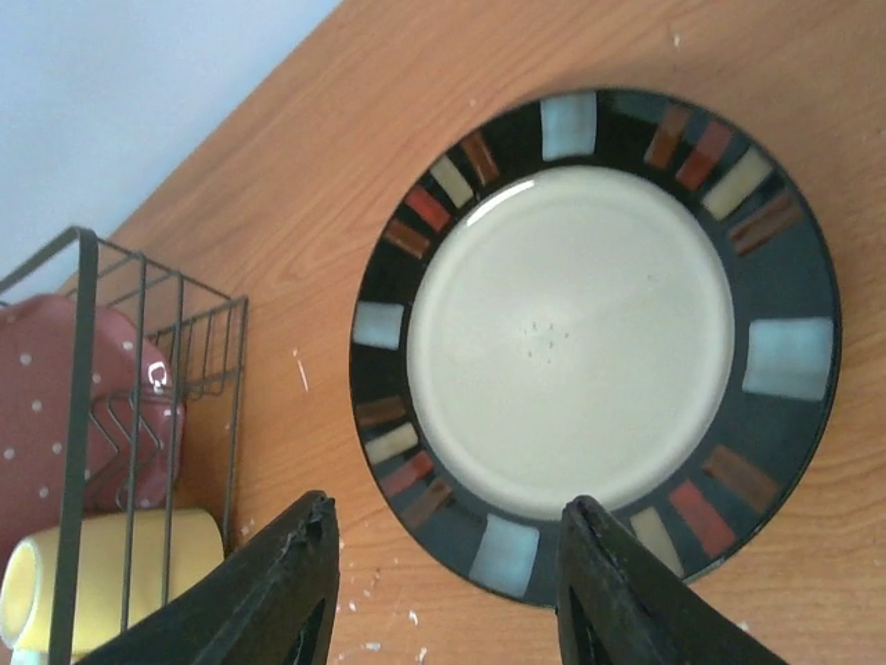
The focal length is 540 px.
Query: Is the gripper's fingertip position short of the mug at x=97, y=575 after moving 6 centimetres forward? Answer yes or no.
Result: yes
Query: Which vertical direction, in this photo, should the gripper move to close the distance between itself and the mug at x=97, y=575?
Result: down
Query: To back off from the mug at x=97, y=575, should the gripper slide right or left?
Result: right
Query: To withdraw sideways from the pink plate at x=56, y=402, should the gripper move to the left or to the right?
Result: right
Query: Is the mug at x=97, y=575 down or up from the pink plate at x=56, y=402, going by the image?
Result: down
